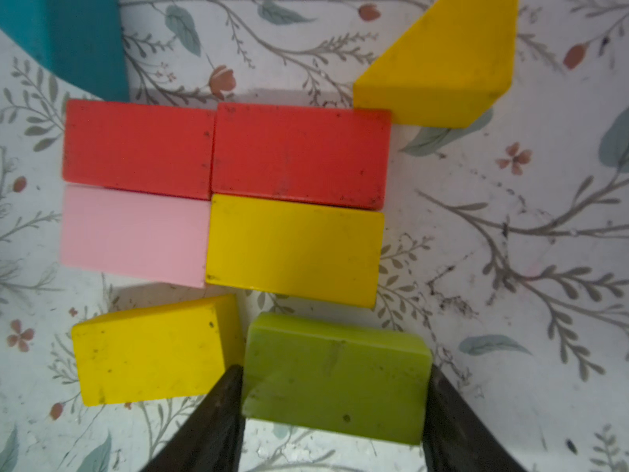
Quick one: depth of the yellow brick seen at (292,248)? (in cm)

Around 9.1 cm

Would the yellow triangle seen at (444,69) be farther from the viewpoint than the pink brick seen at (134,235)?

No

distance camera the lime-green block seen at (337,393)
(in cm)

Around 8.4 cm

Say which is nearer to the lens: the surface at (36,321) or the teal triangle seen at (60,41).

The teal triangle seen at (60,41)

